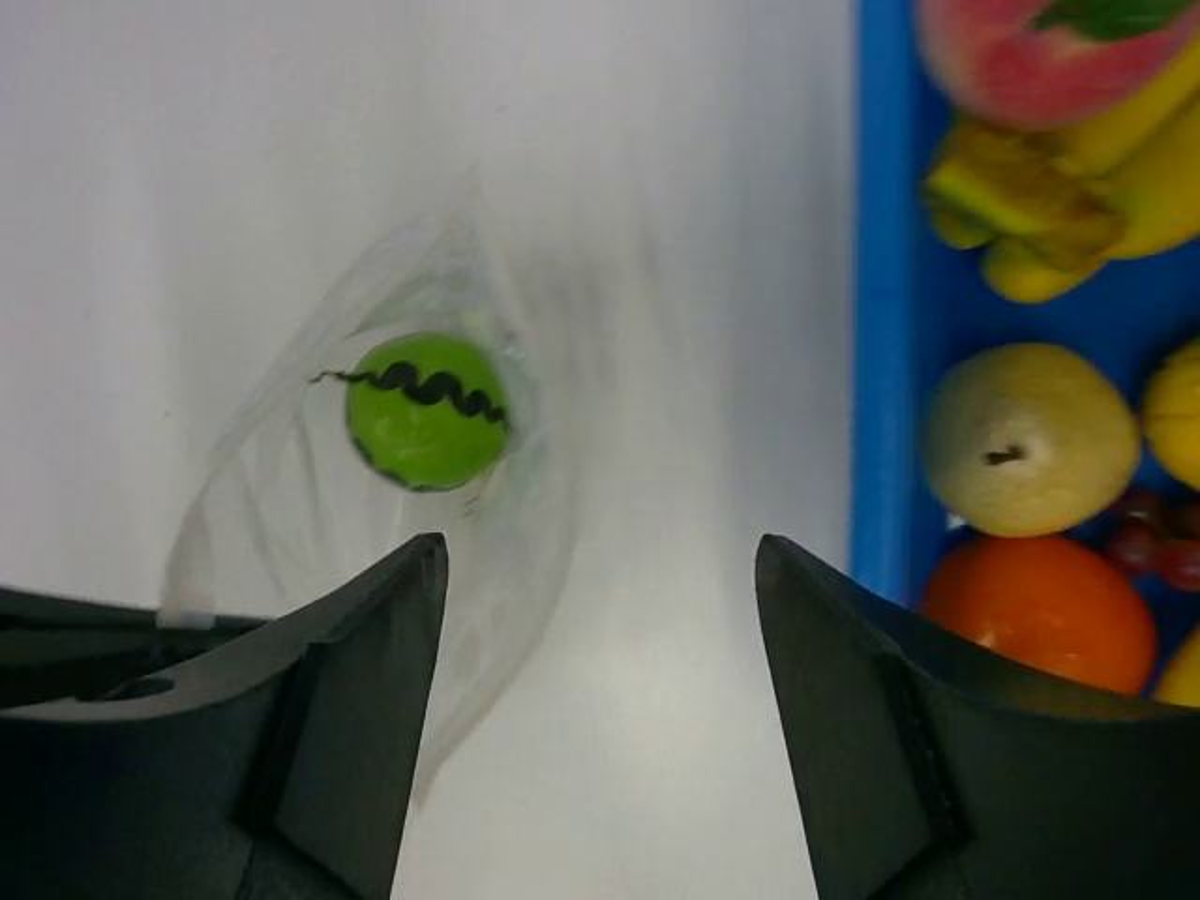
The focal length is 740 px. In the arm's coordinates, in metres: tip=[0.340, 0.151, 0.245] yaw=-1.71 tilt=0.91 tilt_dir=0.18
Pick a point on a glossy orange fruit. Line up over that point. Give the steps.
Glossy orange fruit: pixel (1043, 600)
Going straight down, the gripper lands at: (777, 486)
Gap right in the image: about 0.109 m
Gap up in the image: about -0.039 m
Image right, in the arm's axes = (cos(yaw), sin(yaw)) = (cos(-1.71), sin(-1.71)) = (-0.139, -0.990)
Image up, in the arm's axes = (-sin(yaw), cos(yaw)) = (0.990, -0.139)
Move = gap right * image right + gap up * image up = 0.109 * (-0.139, -0.990) + (-0.039) * (0.990, -0.139) = (-0.054, -0.102) m
Target = tip + move = (0.340, 0.151) + (-0.054, -0.102) = (0.286, 0.049) m
Distance to move = sqrt((-0.054)^2 + (-0.102)^2) = 0.115 m
Already lined up (within 0.02 m)? 0.115 >= 0.02, so no
